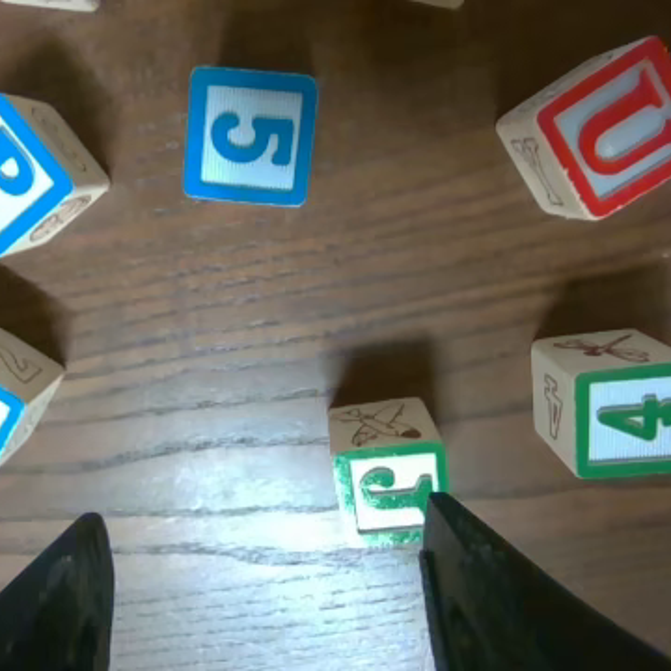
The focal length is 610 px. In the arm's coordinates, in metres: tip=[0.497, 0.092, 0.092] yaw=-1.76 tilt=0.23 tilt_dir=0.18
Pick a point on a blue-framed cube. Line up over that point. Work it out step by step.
Blue-framed cube: pixel (252, 109)
Spot straight below the gripper: (276, 378)
Gap right in the picture ≈ -0.005 m
Gap up in the picture ≈ 0.075 m
Picture right, in the arm's axes = (cos(yaw), sin(yaw)) = (cos(-1.76), sin(-1.76)) = (-0.188, -0.982)
Picture up, in the arm's axes = (-sin(yaw), cos(yaw)) = (0.982, -0.188)
Move = gap right × picture right + gap up × picture up = -0.005 × (-0.188, -0.982) + 0.075 × (0.982, -0.188) = (0.075, -0.009) m
Goal = tip + move = (0.497, 0.092) + (0.075, -0.009) = (0.572, 0.083) m
Length of the move = √(0.075² + (-0.009)²) = 0.076 m
Lined up before moving (within 0.02 m)? 0.076 ≥ 0.02, so no
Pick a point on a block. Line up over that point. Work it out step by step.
Block: pixel (604, 133)
Spot straight below the gripper: (276, 378)
Gap right in the picture ≈ 0.075 m
Gap up in the picture ≈ 0.070 m
Picture right, in the arm's axes = (cos(yaw), sin(yaw)) = (cos(-1.76), sin(-1.76)) = (-0.188, -0.982)
Picture up, in the arm's axes = (-sin(yaw), cos(yaw)) = (0.982, -0.188)
Move = gap right × picture right + gap up × picture up = 0.075 × (-0.188, -0.982) + 0.070 × (0.982, -0.188) = (0.055, -0.087) m
Goal = tip + move = (0.497, 0.092) + (0.055, -0.087) = (0.552, 0.005) m
Length of the move = √(0.055² + (-0.087)²) = 0.103 m
Lined up before moving (within 0.02 m)? 0.103 ≥ 0.02, so no
